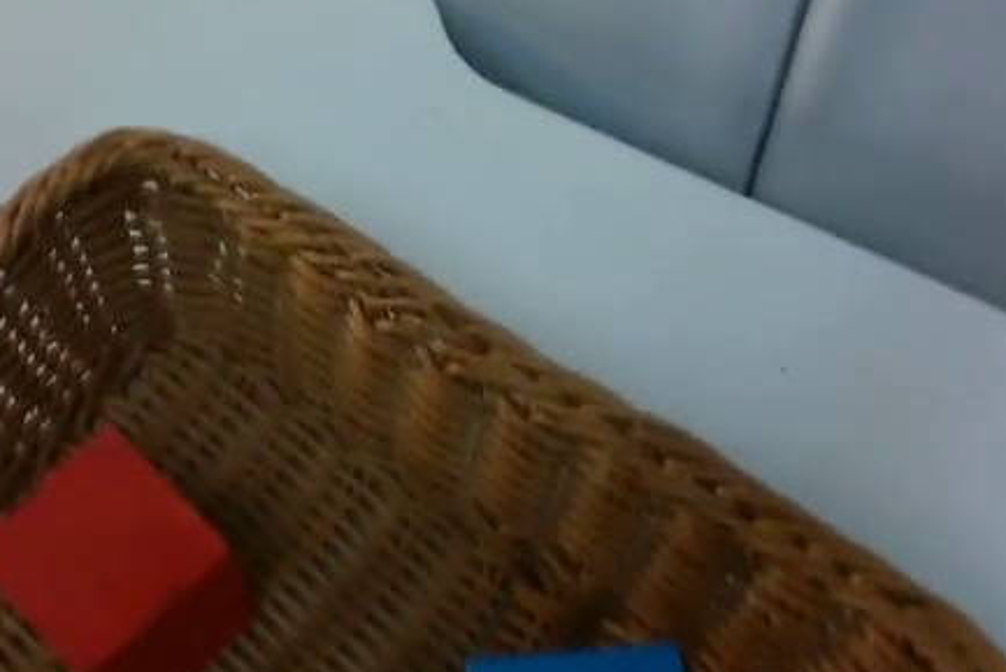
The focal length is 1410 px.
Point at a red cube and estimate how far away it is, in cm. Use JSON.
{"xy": [133, 589], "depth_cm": 34.4}
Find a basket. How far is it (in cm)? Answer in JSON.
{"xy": [433, 496], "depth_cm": 39.7}
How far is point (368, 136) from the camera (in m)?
0.461
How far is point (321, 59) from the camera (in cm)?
47.5
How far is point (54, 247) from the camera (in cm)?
39.4
